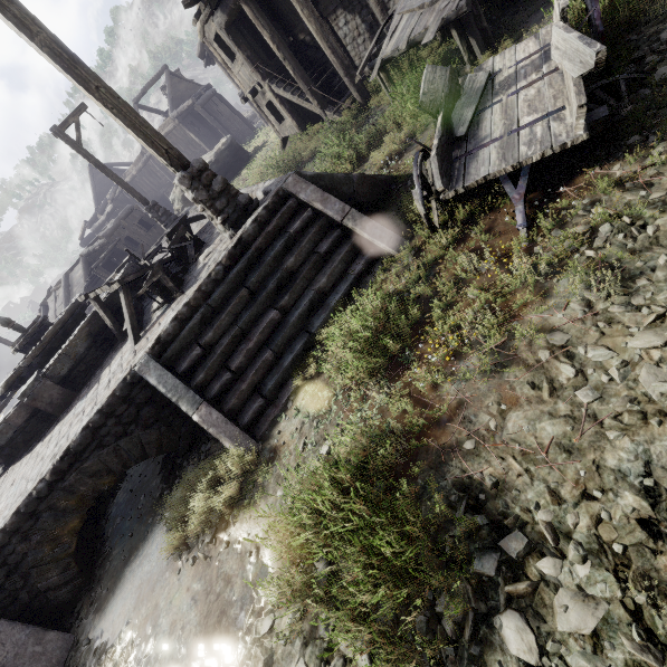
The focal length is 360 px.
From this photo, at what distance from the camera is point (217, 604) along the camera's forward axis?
154 inches

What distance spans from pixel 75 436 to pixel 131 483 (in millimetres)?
2315

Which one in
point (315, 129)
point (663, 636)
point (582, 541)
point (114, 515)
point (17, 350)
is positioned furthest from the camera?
point (315, 129)

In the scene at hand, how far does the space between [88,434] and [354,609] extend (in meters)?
4.56

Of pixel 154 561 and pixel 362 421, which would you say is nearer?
pixel 362 421

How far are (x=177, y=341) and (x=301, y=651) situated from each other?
4133 millimetres

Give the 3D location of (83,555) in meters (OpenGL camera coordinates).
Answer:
(-4.08, -3.63, -6.02)

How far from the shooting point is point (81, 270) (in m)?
24.2

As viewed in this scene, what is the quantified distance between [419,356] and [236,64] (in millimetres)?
16248

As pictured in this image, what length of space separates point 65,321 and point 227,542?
7.51 m

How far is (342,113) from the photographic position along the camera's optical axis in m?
12.8

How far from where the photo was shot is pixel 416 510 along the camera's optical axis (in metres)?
2.96

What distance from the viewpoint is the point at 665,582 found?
1889 millimetres

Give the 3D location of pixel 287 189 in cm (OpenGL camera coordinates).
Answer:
(-74, 235, -580)

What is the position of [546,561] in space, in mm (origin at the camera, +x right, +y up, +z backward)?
(1346, -1432, -2244)

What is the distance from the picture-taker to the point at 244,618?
358cm

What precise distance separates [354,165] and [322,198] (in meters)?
4.12

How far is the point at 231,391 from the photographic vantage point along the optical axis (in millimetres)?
5395

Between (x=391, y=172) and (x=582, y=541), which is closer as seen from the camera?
(x=582, y=541)

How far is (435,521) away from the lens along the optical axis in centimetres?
272

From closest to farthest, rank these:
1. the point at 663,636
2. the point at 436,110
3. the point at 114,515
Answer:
the point at 663,636, the point at 436,110, the point at 114,515

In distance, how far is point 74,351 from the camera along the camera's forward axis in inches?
300

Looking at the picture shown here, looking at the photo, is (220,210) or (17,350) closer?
(220,210)
